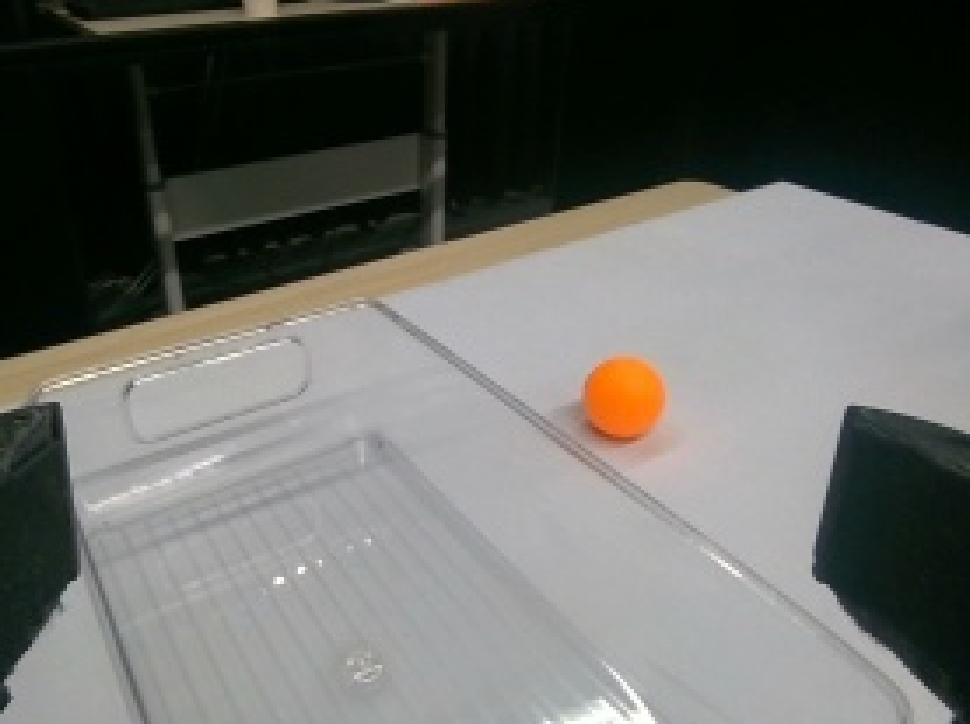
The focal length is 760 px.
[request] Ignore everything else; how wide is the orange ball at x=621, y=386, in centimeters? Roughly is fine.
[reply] about 4cm
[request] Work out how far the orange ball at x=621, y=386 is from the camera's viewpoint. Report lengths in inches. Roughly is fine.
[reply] about 15in
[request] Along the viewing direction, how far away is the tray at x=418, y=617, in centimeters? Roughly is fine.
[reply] about 30cm
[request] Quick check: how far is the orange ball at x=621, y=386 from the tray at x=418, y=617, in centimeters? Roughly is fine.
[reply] about 16cm
